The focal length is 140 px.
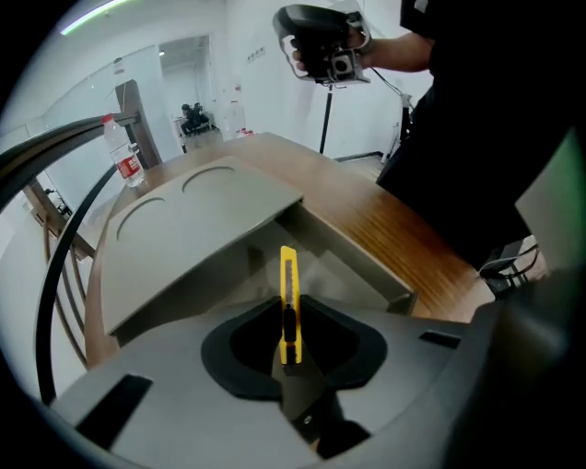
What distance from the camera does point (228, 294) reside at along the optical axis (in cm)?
15.1

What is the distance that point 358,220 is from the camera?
9.99 inches

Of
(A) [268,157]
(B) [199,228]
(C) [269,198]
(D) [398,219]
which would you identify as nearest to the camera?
(B) [199,228]

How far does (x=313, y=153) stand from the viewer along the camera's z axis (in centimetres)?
43.6

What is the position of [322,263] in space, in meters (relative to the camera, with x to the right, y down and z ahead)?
(0.042, 0.041, 0.190)

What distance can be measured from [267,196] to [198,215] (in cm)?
9.4

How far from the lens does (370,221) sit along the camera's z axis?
25.4cm

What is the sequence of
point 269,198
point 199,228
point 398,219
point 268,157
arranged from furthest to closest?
point 268,157 → point 398,219 → point 269,198 → point 199,228

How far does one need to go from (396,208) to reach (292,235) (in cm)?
26.3

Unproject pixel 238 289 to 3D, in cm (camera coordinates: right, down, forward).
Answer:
(-6.6, 6.7, 15.7)

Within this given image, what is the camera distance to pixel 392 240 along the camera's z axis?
229mm

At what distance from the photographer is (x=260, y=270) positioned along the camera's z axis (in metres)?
0.175

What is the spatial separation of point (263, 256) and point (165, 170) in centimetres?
51.9

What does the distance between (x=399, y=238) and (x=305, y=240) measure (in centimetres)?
18.6

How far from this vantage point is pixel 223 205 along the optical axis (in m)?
0.168

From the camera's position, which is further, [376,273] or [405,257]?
[405,257]

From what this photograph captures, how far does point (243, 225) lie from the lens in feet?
0.493

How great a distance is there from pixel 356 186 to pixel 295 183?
6.08 inches

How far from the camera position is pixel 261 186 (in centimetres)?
19.9

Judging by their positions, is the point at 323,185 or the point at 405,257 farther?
the point at 323,185

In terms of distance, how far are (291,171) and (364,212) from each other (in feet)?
0.688

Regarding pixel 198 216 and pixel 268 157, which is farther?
pixel 268 157

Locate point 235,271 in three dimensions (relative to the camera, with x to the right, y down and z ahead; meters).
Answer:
(-0.074, 0.048, 0.169)
